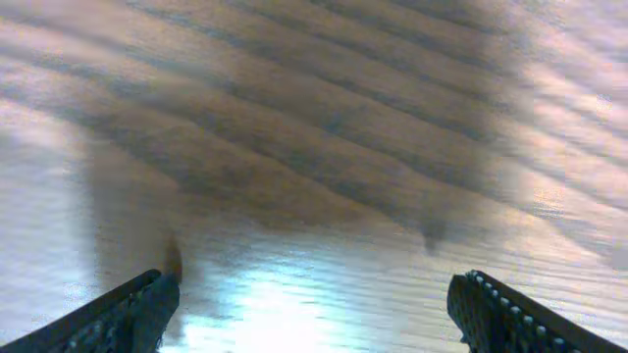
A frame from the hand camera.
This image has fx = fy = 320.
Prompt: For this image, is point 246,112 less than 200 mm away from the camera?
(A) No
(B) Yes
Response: (B)

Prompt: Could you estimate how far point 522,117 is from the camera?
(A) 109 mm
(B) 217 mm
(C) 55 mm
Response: (A)

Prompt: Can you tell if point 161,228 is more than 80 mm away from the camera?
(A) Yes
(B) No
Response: (A)

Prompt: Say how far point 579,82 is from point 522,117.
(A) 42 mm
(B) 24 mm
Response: (B)

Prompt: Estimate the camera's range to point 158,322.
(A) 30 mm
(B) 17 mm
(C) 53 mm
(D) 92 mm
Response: (D)

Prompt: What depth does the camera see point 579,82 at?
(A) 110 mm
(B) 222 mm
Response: (A)

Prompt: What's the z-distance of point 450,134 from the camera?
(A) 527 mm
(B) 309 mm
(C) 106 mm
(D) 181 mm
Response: (C)

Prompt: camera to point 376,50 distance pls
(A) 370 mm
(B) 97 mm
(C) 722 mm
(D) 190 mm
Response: (B)

